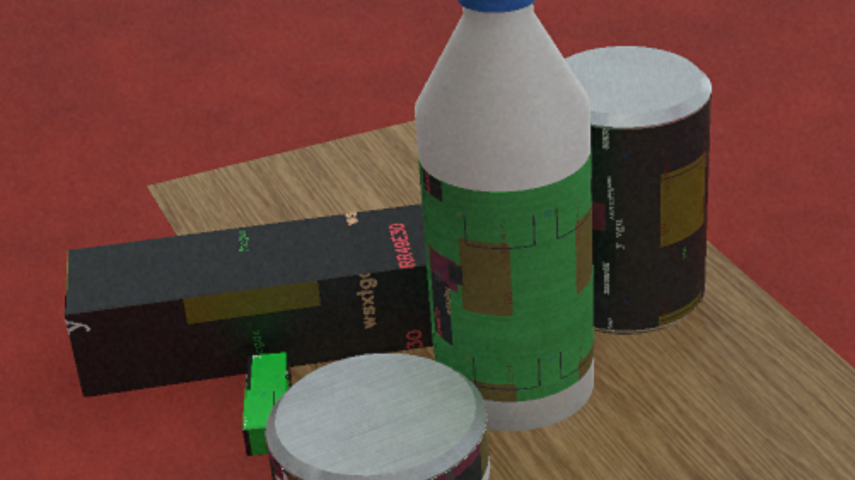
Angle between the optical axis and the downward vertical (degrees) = 59
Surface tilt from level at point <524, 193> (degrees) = 89
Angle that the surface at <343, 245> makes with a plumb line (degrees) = 90
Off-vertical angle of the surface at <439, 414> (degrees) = 90
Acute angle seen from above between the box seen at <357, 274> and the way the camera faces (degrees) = 83
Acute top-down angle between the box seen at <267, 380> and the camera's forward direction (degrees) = 1
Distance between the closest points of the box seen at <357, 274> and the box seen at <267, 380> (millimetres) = 7
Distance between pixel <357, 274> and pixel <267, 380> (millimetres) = 59
